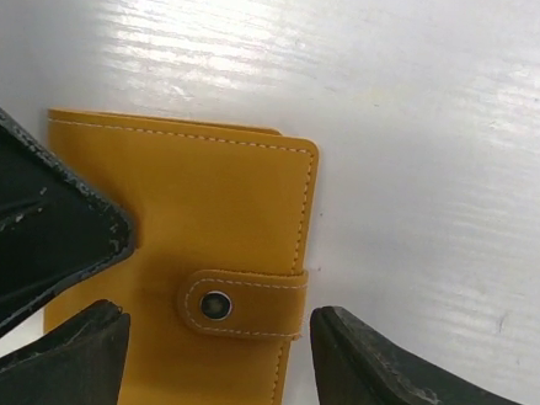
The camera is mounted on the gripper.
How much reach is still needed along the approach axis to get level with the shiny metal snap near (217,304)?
1.1 centimeters
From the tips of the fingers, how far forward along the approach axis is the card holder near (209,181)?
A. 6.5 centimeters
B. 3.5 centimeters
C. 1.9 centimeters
B.
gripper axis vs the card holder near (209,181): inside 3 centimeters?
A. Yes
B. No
A.
